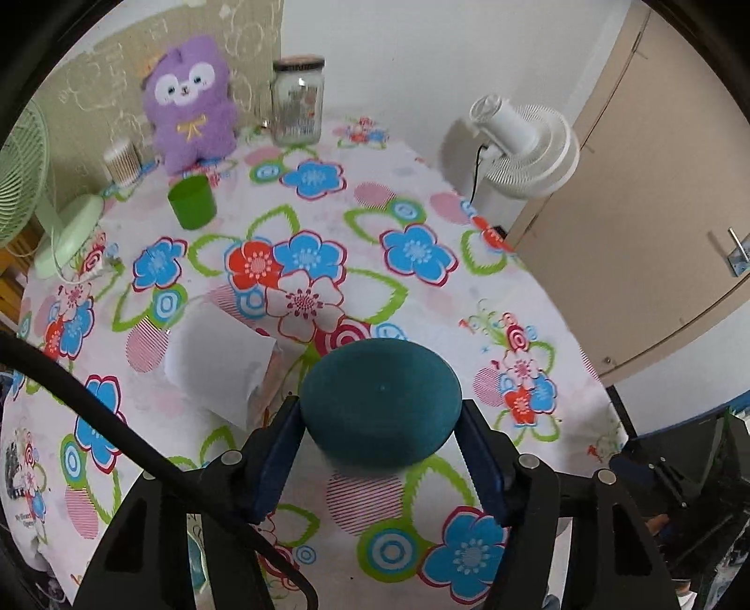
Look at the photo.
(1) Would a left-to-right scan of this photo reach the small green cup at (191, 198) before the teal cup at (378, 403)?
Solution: Yes
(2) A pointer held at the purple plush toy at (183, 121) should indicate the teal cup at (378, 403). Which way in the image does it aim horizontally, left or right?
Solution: Right
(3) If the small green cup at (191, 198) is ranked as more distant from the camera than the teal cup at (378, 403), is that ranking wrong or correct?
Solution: Correct
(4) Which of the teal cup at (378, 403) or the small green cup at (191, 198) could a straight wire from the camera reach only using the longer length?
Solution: The small green cup
